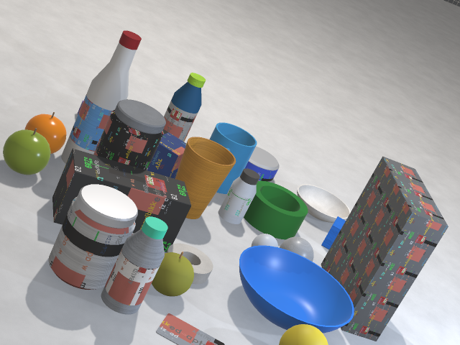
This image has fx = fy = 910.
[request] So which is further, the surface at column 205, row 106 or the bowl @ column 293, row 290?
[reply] The surface at column 205, row 106.
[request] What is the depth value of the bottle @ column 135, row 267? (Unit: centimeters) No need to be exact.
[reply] 113 centimeters.
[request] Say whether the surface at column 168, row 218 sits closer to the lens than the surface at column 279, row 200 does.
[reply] Yes.
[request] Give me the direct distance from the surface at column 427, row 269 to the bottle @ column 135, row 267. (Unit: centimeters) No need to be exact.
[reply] 74 centimeters.
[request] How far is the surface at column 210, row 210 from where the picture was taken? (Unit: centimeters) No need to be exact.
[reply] 152 centimeters.
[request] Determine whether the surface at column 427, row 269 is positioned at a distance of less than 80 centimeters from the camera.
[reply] No.
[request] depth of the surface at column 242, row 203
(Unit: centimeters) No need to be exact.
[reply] 149 centimeters.
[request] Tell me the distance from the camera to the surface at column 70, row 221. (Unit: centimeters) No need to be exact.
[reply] 114 centimeters.
